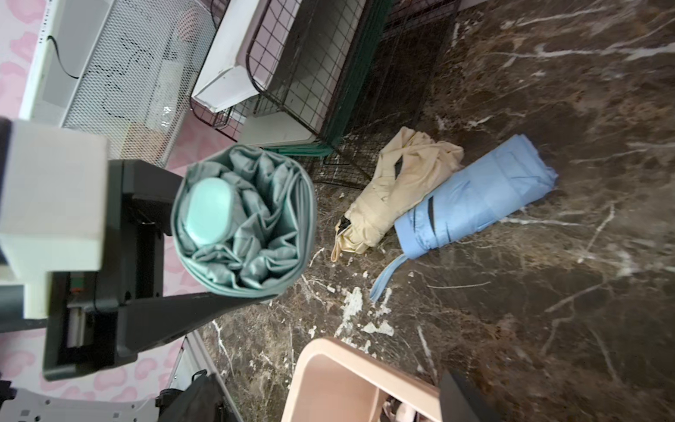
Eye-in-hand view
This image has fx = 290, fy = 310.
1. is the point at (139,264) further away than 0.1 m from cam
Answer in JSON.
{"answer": true}
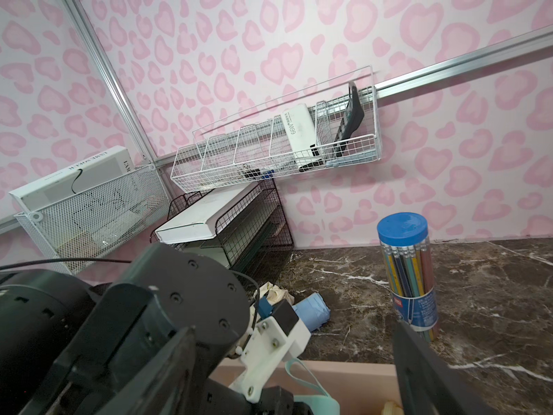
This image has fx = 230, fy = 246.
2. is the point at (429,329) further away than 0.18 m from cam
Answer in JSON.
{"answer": true}
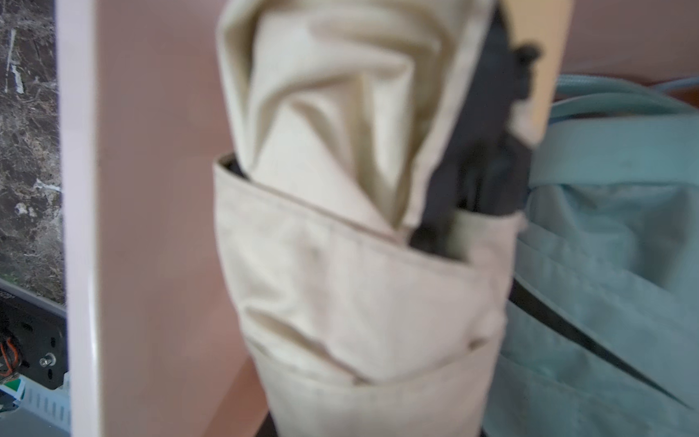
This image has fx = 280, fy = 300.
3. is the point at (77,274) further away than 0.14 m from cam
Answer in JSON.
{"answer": false}
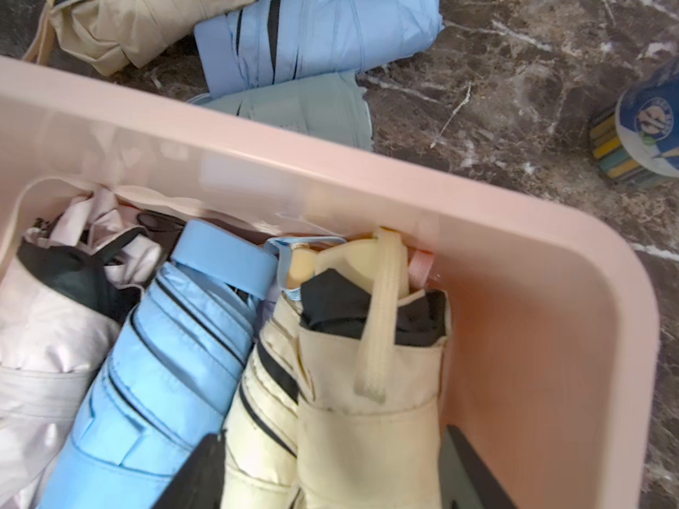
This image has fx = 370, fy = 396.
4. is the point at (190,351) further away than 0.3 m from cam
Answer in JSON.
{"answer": false}
